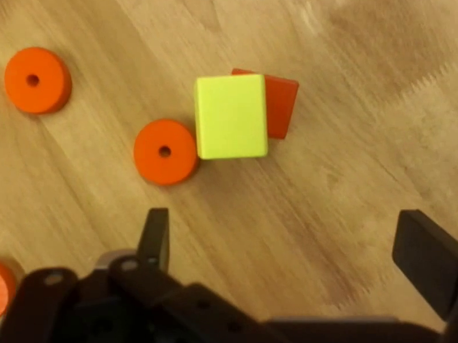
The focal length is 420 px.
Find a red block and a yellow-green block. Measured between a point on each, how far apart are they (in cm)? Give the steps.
Red block: at (281, 89), depth: about 19.9 cm
Yellow-green block: at (230, 94), depth: about 17.4 cm
Difference in the image plane: about 2.7 cm
Depth difference = 19.9 - 17.4 = 2.5 cm
Distance = sqrt(difference in the image plane^2 + depth difference^2) = sqrt(2.7^2 + 2.5^2) = 3.7 cm
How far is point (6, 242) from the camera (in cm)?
26.1
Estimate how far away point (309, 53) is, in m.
0.228
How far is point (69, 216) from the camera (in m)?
0.255
